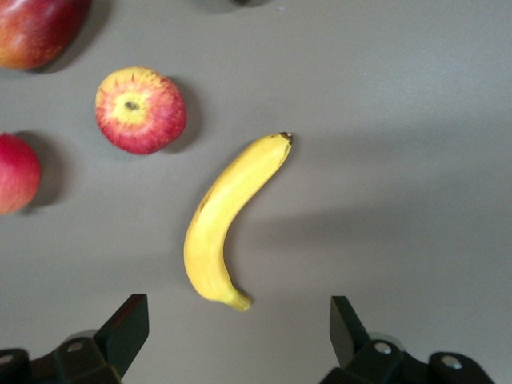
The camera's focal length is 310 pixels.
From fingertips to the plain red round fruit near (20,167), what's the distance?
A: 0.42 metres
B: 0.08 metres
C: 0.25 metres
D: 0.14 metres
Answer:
C
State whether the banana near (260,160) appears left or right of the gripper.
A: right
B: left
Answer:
A
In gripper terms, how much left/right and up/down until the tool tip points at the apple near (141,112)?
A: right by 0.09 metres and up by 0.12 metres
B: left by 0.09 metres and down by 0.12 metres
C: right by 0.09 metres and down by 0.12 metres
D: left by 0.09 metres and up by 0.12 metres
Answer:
D
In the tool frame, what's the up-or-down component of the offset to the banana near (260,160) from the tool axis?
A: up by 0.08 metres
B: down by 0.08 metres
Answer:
A
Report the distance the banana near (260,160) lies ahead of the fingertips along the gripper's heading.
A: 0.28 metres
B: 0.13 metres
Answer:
B
